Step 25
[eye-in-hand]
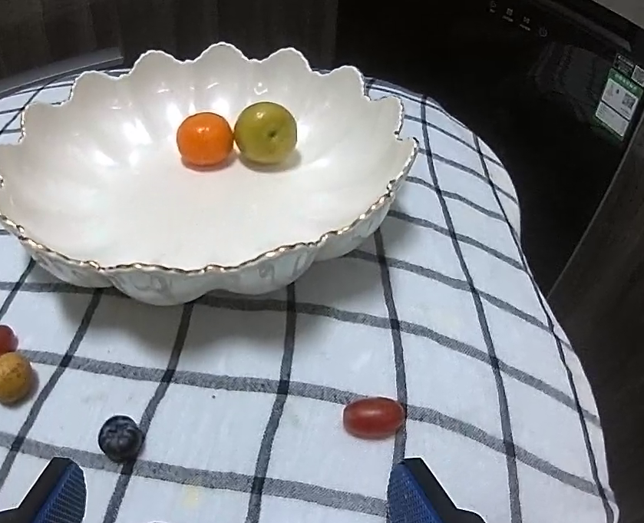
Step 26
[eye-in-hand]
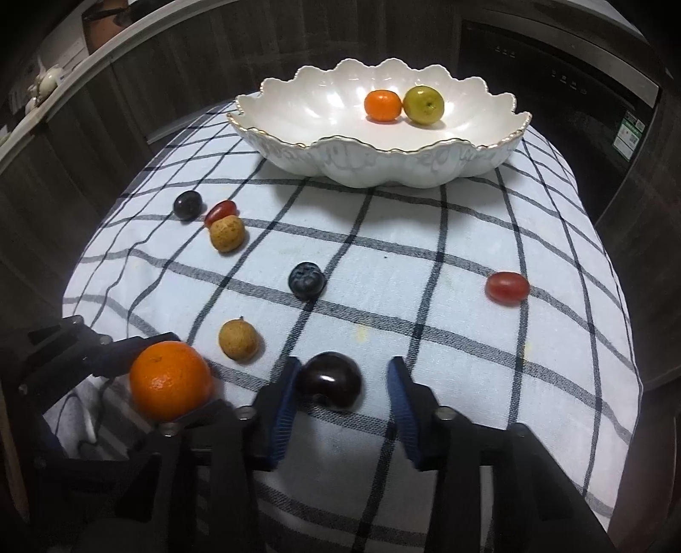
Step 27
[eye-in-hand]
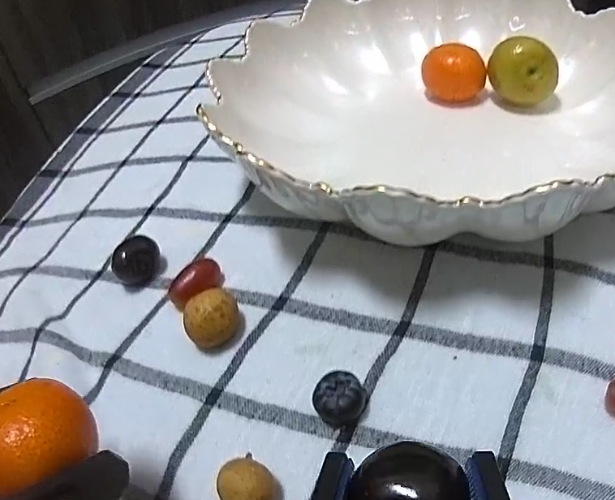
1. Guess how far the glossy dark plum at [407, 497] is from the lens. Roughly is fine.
Approx. 98 mm
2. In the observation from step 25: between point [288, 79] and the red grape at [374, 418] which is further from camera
Point [288, 79]
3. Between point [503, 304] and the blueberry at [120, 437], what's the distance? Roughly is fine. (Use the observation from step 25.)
Approx. 232 mm
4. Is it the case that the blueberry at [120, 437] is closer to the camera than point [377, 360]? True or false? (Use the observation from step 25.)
True
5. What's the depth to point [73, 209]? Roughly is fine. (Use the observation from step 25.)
Approx. 299 mm
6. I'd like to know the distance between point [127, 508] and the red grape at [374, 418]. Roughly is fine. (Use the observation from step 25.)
Approx. 121 mm
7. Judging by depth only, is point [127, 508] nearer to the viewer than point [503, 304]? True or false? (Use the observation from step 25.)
True
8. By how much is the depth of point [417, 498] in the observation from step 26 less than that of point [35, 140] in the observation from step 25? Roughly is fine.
211 mm
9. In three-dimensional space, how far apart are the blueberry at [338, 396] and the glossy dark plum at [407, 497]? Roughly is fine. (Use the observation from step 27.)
Approx. 86 mm
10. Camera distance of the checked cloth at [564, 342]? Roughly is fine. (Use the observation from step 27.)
Approx. 189 mm
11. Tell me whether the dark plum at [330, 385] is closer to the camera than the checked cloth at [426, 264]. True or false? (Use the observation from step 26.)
True
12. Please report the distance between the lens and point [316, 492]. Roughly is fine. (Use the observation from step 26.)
Approx. 95 mm
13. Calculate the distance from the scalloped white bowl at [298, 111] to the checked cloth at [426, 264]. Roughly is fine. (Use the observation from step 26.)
Approx. 247 mm
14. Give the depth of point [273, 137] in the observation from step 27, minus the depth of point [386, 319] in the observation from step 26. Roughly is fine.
161 mm
